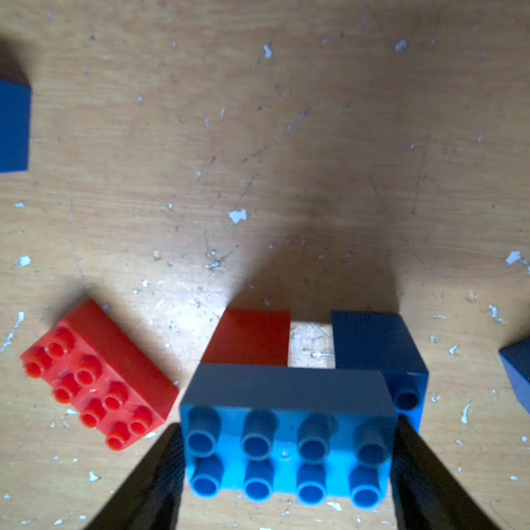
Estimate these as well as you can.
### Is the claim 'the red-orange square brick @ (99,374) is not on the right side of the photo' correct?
yes

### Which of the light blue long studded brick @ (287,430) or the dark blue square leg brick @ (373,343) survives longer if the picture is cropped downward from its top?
the light blue long studded brick

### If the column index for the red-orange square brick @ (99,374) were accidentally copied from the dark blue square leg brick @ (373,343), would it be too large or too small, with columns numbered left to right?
too large

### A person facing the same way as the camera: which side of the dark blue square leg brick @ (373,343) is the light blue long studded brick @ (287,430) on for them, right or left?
left

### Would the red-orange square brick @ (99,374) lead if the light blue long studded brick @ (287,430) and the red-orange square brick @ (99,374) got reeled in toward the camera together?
no

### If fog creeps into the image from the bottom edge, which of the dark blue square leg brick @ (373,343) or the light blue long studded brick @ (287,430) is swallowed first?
the light blue long studded brick

